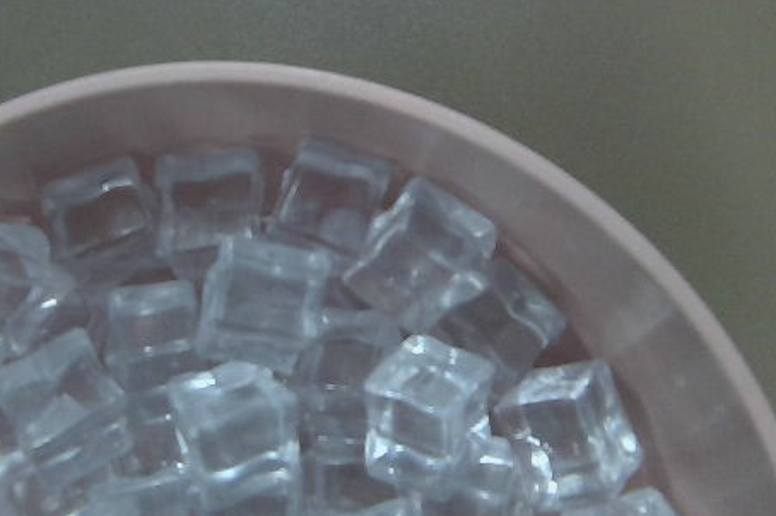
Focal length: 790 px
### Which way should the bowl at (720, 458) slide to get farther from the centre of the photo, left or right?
Right.

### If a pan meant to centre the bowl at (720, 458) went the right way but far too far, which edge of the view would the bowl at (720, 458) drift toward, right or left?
Left.

